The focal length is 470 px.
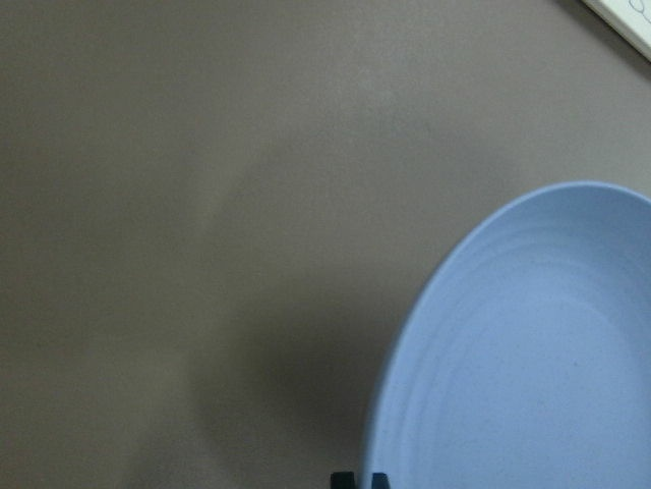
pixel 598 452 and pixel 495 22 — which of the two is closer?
pixel 598 452

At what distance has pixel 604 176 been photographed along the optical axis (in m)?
0.33

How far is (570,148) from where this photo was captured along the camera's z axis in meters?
0.32

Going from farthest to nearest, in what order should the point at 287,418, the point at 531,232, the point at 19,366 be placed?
the point at 287,418
the point at 531,232
the point at 19,366

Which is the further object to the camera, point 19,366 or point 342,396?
point 342,396

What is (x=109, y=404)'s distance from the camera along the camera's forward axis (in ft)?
0.63

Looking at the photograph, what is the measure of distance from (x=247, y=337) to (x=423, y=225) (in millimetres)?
114

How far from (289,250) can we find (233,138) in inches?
2.30

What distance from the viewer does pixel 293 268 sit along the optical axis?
0.23 meters

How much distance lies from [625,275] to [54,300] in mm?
251

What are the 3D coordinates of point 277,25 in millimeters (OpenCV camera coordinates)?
(-24, -109, 232)

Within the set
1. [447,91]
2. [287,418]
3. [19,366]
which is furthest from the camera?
[447,91]

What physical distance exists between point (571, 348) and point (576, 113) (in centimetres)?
18.5

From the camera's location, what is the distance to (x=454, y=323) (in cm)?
19.2

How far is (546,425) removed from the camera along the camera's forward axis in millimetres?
204

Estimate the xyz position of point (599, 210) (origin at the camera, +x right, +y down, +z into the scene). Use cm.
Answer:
(12.0, -1.6, 20.6)

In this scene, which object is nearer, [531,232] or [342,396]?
[531,232]

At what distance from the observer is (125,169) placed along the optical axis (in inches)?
7.84

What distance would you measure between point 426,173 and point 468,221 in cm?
3.9

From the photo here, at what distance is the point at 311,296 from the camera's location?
231 millimetres

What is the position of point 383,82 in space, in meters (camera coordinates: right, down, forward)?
(0.032, -0.090, 0.258)

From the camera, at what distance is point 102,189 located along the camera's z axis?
0.20 meters

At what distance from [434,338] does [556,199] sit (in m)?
0.08
